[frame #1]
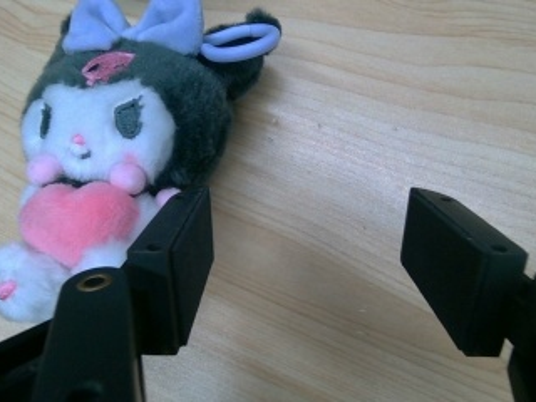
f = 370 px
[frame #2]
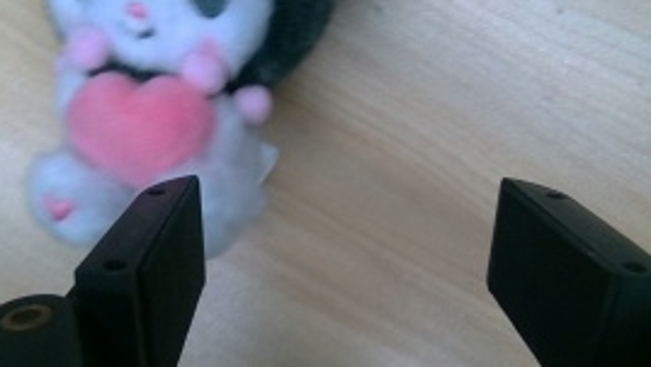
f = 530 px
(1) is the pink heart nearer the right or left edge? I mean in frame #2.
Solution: left
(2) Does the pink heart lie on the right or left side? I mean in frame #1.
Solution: left
